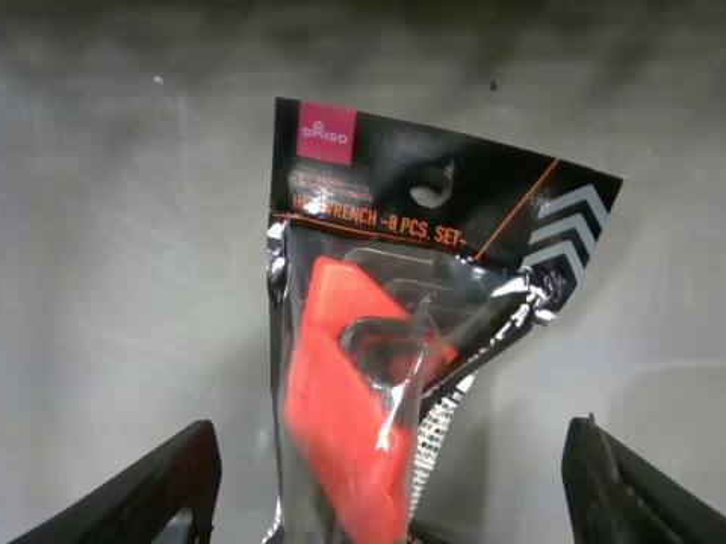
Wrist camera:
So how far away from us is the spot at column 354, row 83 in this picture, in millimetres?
131 millimetres.
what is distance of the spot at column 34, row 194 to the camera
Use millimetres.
137 millimetres.
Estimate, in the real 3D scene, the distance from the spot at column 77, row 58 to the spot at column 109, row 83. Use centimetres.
1.1 centimetres.
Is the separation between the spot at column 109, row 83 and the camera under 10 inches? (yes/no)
Yes.
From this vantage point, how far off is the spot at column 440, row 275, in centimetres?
11.9 centimetres.
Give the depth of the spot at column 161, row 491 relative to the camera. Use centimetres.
7.4 centimetres.
